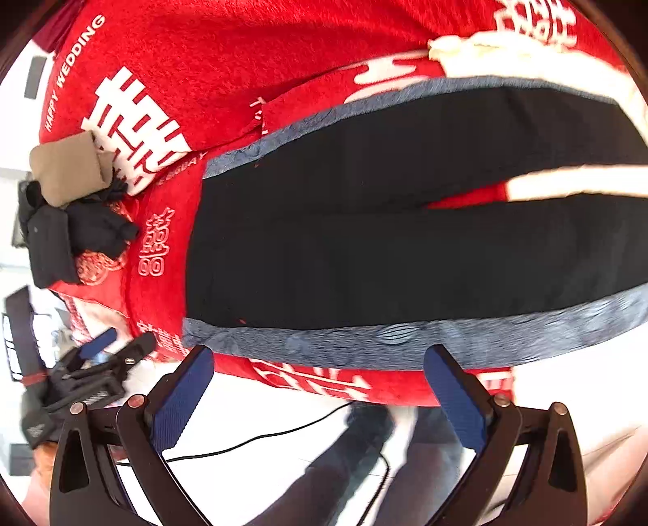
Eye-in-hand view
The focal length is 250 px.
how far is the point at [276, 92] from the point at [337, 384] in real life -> Looks like 47.1 cm.
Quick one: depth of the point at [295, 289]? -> I'd say 24.9 cm.
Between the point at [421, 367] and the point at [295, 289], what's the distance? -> Just about 14.4 cm.
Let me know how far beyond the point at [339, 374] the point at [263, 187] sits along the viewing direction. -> 5.0 cm farther.
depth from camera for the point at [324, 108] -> Close to 28.5 cm.
